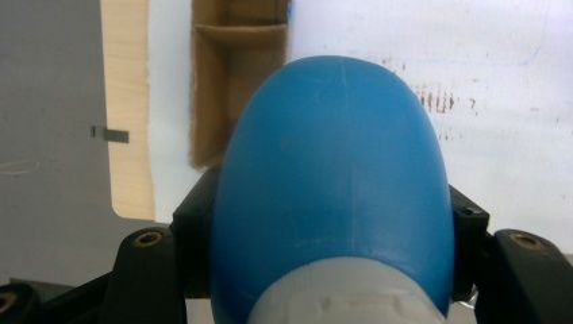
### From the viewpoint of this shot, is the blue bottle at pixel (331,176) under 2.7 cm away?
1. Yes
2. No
2. No

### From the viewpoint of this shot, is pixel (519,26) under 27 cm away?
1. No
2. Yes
1. No

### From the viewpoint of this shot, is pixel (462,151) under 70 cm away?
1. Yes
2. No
1. Yes

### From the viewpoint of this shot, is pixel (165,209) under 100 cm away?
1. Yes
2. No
1. Yes

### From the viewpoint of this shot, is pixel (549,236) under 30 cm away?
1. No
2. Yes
1. No

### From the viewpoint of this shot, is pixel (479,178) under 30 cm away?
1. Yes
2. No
2. No

